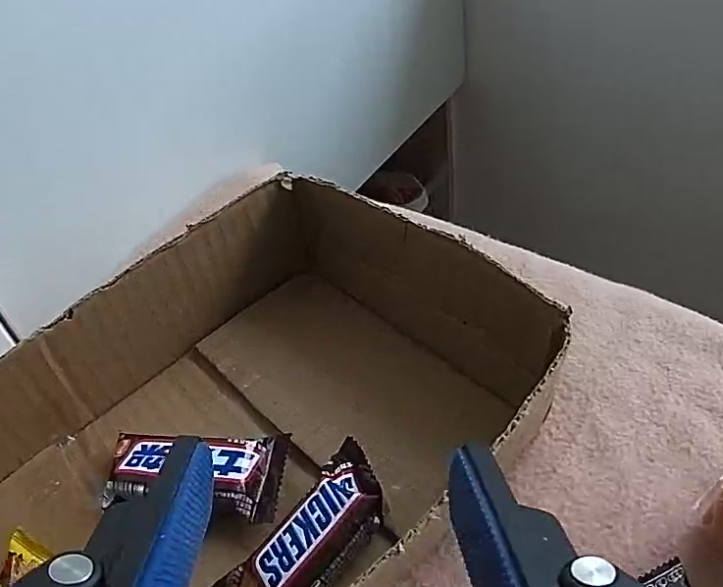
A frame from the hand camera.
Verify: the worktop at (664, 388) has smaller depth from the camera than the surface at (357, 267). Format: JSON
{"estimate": true}
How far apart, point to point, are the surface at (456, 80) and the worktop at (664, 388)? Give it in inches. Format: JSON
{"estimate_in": 22.3}
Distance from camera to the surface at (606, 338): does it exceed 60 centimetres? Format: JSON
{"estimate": false}
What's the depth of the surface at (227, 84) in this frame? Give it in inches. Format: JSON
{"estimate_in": 15.8}
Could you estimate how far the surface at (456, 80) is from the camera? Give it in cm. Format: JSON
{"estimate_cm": 72.7}
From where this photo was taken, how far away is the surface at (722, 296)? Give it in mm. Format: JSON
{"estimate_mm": 719}
